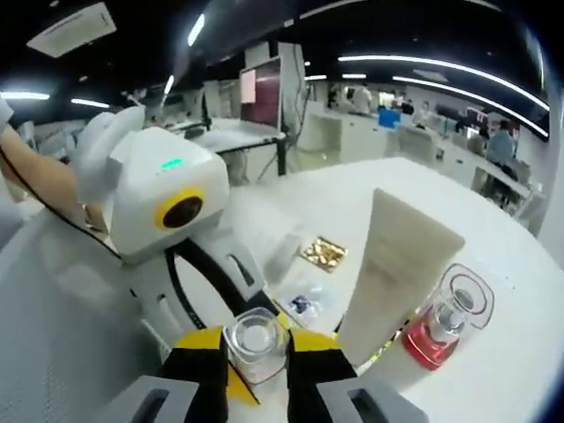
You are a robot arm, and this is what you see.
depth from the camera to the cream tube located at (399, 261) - 10 centimetres
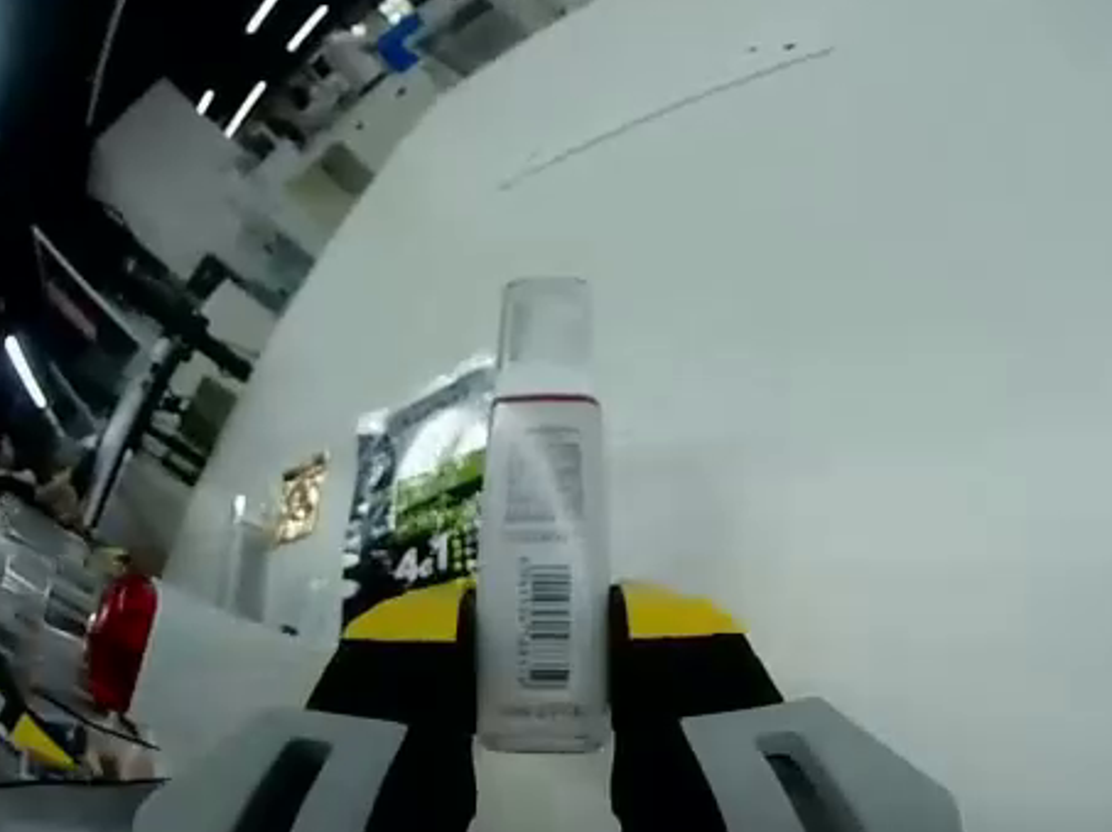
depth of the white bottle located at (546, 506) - 11 centimetres
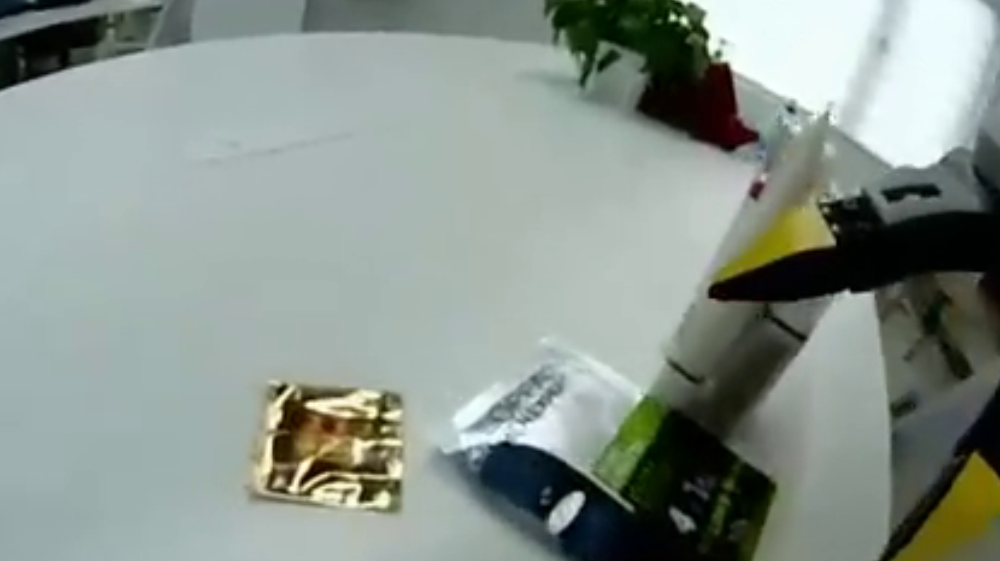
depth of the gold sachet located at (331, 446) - 21 centimetres
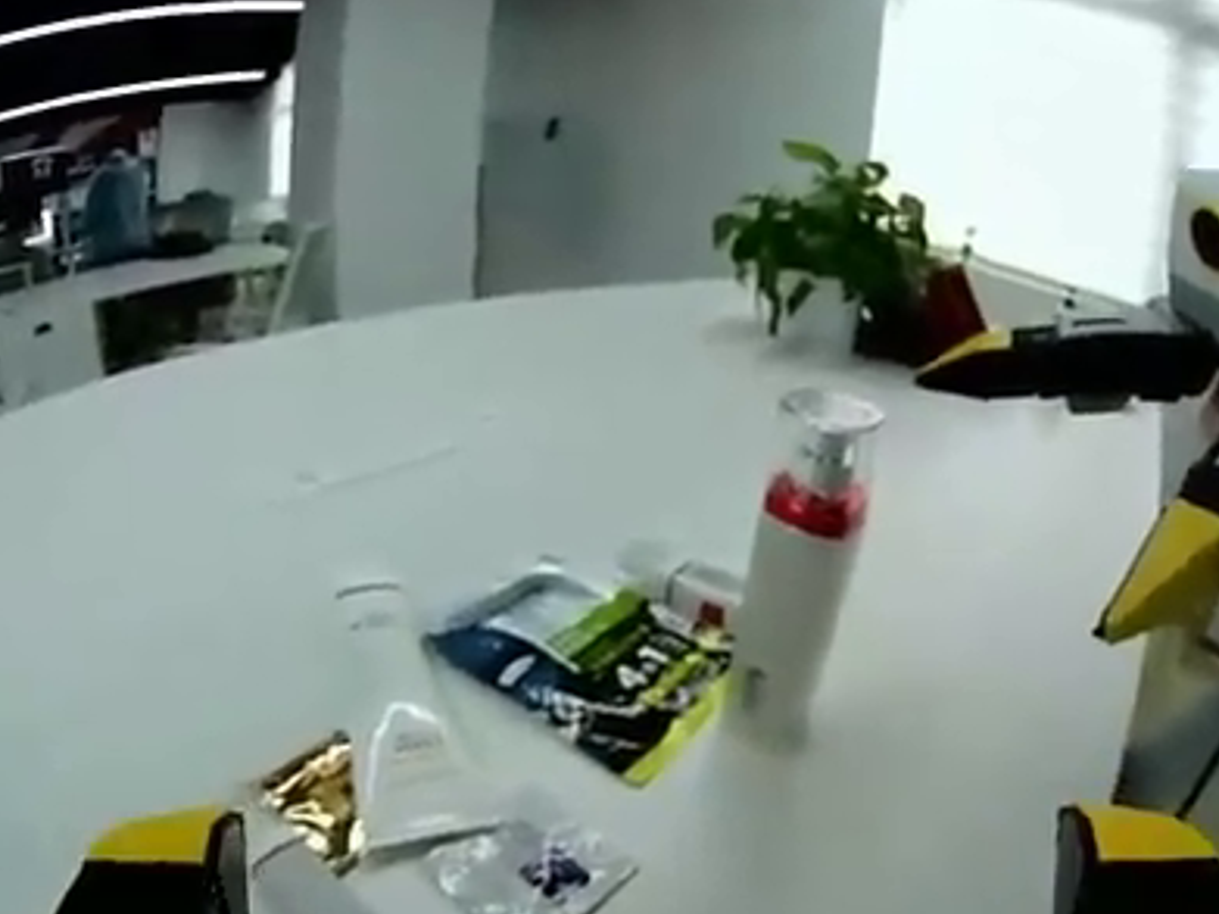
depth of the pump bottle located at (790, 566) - 27 centimetres
